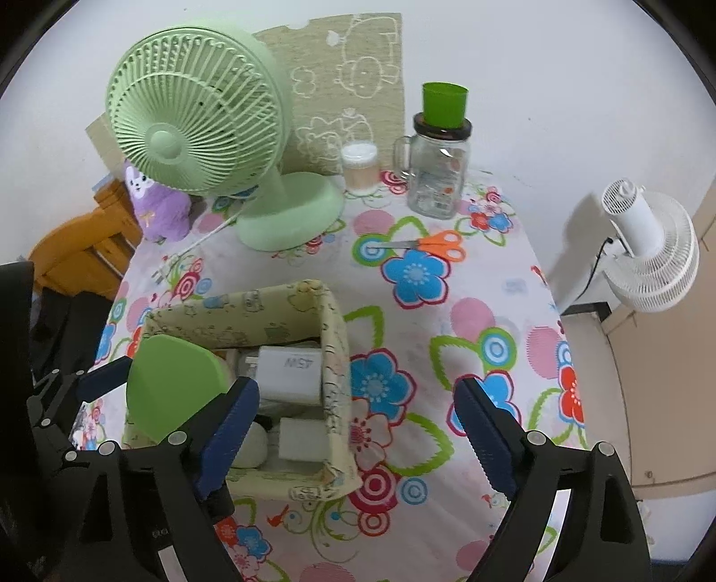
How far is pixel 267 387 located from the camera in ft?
0.685

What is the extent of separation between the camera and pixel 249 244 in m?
0.380

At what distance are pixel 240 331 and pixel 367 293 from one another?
14.8 centimetres

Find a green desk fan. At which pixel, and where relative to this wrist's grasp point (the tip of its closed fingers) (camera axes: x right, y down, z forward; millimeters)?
[287,215], offset (-100, -167, 243)

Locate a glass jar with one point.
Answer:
(439,179)

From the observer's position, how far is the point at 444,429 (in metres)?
0.234

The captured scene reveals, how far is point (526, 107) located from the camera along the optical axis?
31.0cm

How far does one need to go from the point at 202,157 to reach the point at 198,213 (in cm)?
30.7

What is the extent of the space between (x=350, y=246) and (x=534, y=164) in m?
0.415

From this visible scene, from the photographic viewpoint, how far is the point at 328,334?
0.189 m

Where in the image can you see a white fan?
[649,260]

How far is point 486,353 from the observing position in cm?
26.5

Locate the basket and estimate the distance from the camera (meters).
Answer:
[334,340], 0.190 meters

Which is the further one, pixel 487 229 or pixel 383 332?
pixel 487 229

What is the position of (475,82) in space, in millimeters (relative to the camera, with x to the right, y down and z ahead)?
(185, -347, 291)

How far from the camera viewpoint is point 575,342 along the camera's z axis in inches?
37.01

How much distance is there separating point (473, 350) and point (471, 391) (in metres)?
0.186

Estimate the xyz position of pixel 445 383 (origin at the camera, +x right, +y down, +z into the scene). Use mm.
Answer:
(89, 76, 256)

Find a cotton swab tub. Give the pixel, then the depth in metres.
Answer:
(360,168), 0.364 metres

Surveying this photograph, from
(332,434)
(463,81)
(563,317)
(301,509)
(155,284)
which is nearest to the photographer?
(332,434)

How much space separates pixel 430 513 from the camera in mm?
194

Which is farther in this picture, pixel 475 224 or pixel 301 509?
pixel 475 224
